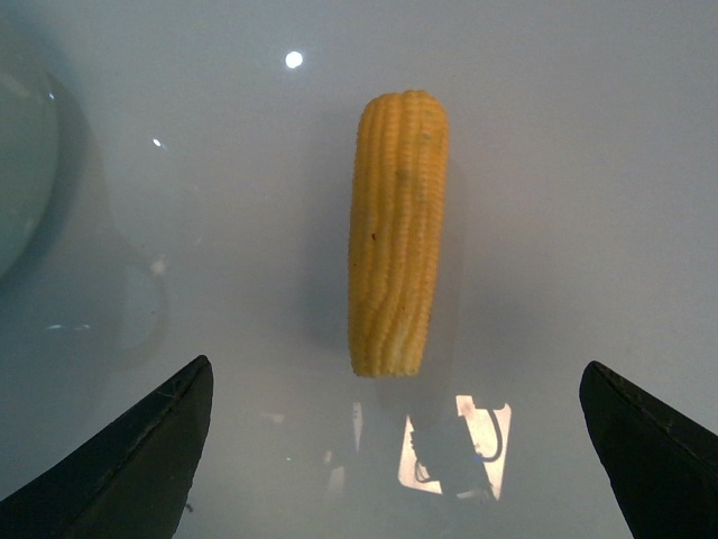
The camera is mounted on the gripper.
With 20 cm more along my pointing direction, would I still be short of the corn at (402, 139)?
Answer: no
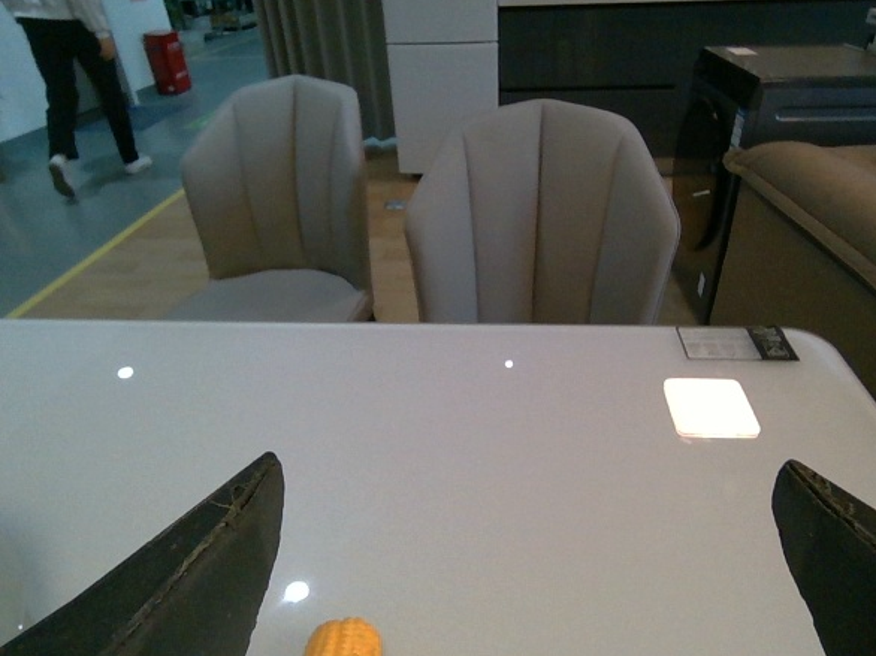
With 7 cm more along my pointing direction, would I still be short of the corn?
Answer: yes
